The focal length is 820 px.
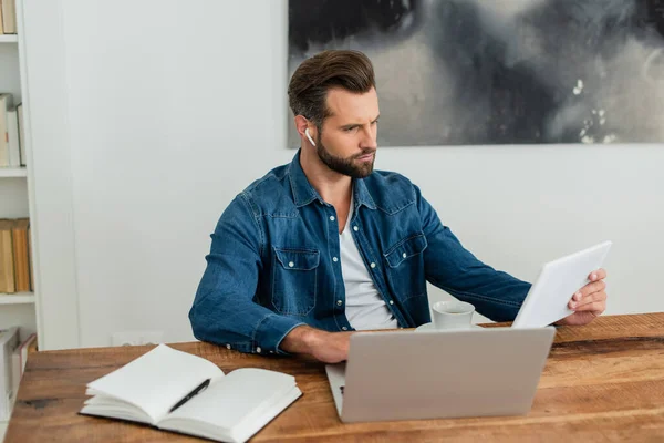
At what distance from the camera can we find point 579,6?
2727 millimetres

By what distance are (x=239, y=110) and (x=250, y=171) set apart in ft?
0.65

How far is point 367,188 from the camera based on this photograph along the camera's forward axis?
2117 millimetres

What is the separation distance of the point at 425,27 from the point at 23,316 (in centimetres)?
166

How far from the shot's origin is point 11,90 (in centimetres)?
263

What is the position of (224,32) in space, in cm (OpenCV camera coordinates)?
(-34, -59, 257)

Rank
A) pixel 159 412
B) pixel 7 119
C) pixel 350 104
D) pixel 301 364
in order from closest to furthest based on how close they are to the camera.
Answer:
pixel 159 412
pixel 301 364
pixel 350 104
pixel 7 119

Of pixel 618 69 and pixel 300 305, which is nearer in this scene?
pixel 300 305

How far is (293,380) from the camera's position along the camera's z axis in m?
1.42

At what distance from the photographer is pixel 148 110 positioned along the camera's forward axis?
2.58 meters

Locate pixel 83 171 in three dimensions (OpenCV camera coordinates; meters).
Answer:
(-0.78, -0.16, 2.59)

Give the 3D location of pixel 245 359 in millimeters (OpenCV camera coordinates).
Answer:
(-166, 263, 1569)

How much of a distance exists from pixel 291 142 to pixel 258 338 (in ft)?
3.87

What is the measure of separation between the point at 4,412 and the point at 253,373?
155 cm

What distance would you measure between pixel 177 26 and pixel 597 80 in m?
1.40

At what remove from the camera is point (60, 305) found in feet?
8.64

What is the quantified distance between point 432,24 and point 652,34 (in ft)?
2.56

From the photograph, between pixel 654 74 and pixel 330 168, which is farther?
pixel 654 74

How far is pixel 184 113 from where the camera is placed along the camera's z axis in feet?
8.54

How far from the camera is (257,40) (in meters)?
2.59

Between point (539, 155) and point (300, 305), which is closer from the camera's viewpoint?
point (300, 305)

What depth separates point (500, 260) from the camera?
2.89 m

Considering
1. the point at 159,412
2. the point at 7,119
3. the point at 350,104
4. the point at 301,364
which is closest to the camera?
the point at 159,412
